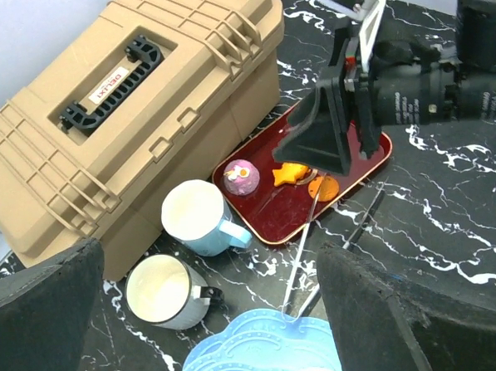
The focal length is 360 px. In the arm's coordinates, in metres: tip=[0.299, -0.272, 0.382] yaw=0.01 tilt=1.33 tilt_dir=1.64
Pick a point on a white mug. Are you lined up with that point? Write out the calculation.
White mug: pixel (170, 296)
Where the gripper would land if lowered vertically: (281, 332)
Gap right in the image ≈ -0.123 m
Gap up in the image ≈ 0.036 m
Image right, in the arm's axes = (cos(yaw), sin(yaw)) = (cos(0.01), sin(0.01)) = (1.000, 0.010)
Image up, in the arm's axes = (-sin(yaw), cos(yaw)) = (-0.010, 1.000)
Move = gap right × image right + gap up × image up = -0.123 × (1.000, 0.010) + 0.036 × (-0.010, 1.000) = (-0.123, 0.035) m
Target = tip + move = (0.299, -0.272) + (-0.123, 0.035) = (0.176, -0.237) m
Length of the move = √((-0.123)² + 0.035²) = 0.128 m
Lined up (within 0.02 m)? 0.128 ≥ 0.02, so no
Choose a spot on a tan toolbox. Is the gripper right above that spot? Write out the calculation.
Tan toolbox: pixel (155, 91)
Where the gripper would land if lowered vertically: (281, 332)
Gap right in the image ≈ -0.105 m
Gap up in the image ≈ 0.240 m
Image right, in the arm's axes = (cos(yaw), sin(yaw)) = (cos(0.01), sin(0.01)) = (1.000, 0.010)
Image up, in the arm's axes = (-sin(yaw), cos(yaw)) = (-0.010, 1.000)
Move = gap right × image right + gap up × image up = -0.105 × (1.000, 0.010) + 0.240 × (-0.010, 1.000) = (-0.107, 0.239) m
Target = tip + move = (0.299, -0.272) + (-0.107, 0.239) = (0.192, -0.033) m
Length of the move = √((-0.107)² + 0.239²) = 0.262 m
Lined up (within 0.02 m)? 0.262 ≥ 0.02, so no
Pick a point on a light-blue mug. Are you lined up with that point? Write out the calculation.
Light-blue mug: pixel (198, 223)
Where the gripper would land if lowered vertically: (281, 332)
Gap right in the image ≈ -0.085 m
Gap up in the image ≈ 0.120 m
Image right, in the arm's axes = (cos(yaw), sin(yaw)) = (cos(0.01), sin(0.01)) = (1.000, 0.010)
Image up, in the arm's axes = (-sin(yaw), cos(yaw)) = (-0.010, 1.000)
Move = gap right × image right + gap up × image up = -0.085 × (1.000, 0.010) + 0.120 × (-0.010, 1.000) = (-0.086, 0.119) m
Target = tip + move = (0.299, -0.272) + (-0.086, 0.119) = (0.213, -0.153) m
Length of the move = √((-0.086)² + 0.119²) = 0.147 m
Lined up (within 0.02 m)? 0.147 ≥ 0.02, so no
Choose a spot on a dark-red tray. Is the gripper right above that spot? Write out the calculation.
Dark-red tray: pixel (273, 209)
Where the gripper would land if lowered vertically: (281, 332)
Gap right in the image ≈ 0.002 m
Gap up in the image ≈ 0.174 m
Image right, in the arm's axes = (cos(yaw), sin(yaw)) = (cos(0.01), sin(0.01)) = (1.000, 0.010)
Image up, in the arm's axes = (-sin(yaw), cos(yaw)) = (-0.010, 1.000)
Move = gap right × image right + gap up × image up = 0.002 × (1.000, 0.010) + 0.174 × (-0.010, 1.000) = (0.000, 0.174) m
Target = tip + move = (0.299, -0.272) + (0.000, 0.174) = (0.299, -0.098) m
Length of the move = √(0.000² + 0.174²) = 0.174 m
Lined up (within 0.02 m)? 0.174 ≥ 0.02, so no
